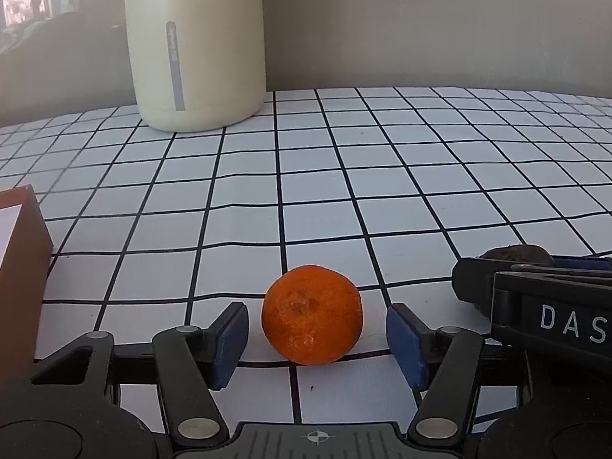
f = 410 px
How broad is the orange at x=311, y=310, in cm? 4
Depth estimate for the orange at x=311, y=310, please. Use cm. 14
